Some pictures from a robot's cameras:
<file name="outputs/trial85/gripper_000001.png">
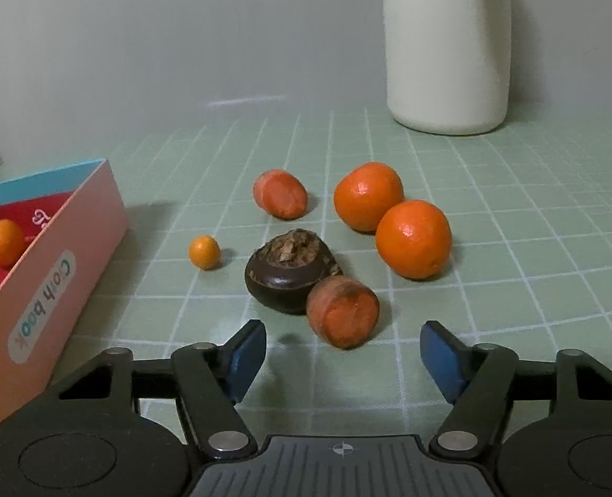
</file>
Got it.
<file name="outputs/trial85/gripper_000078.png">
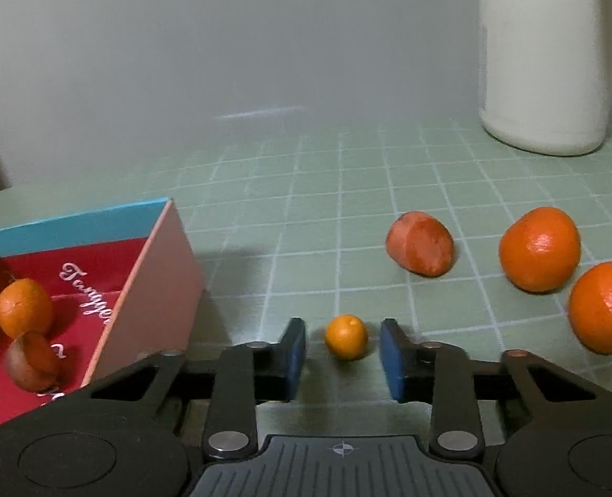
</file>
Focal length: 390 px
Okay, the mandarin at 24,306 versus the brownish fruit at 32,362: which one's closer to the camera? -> brownish fruit
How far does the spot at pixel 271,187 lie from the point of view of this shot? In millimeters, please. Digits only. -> 303
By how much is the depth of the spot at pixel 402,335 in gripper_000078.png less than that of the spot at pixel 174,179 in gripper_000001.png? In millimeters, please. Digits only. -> 219
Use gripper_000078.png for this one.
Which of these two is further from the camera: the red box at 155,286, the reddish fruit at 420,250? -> reddish fruit
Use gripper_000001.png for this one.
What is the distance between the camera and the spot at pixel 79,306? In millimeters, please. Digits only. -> 206
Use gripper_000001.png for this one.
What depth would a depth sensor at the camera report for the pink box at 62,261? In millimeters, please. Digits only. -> 192
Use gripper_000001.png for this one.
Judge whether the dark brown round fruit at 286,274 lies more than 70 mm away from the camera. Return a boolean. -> true
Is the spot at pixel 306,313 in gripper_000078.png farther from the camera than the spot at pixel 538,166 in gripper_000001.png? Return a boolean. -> false
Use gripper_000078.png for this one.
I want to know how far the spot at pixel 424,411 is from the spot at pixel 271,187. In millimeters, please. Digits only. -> 212
